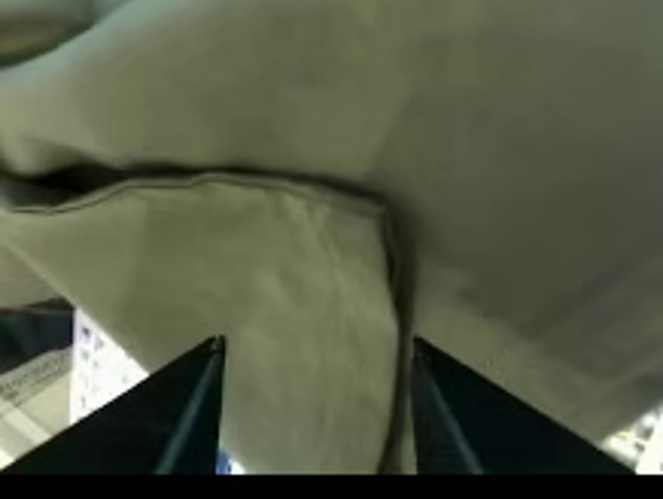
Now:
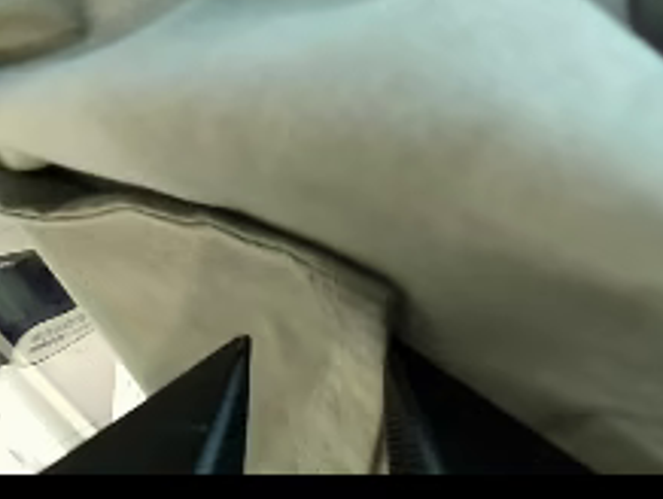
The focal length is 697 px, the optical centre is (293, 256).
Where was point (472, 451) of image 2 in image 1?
on the gripper
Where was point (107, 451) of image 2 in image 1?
on the gripper
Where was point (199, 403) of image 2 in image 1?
on the gripper
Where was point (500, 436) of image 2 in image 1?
on the gripper
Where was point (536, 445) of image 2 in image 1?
on the gripper
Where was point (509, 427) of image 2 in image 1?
on the gripper
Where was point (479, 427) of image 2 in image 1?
on the gripper
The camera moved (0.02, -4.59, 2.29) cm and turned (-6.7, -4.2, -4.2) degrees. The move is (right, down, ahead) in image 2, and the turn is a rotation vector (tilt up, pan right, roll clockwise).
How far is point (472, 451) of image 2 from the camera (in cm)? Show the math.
Match in image 1: it moves with the camera, so can't triangulate
Depth ≈ 13.1 cm
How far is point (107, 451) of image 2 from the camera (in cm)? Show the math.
Match in image 1: it moves with the camera, so can't triangulate
Depth ≈ 12.9 cm
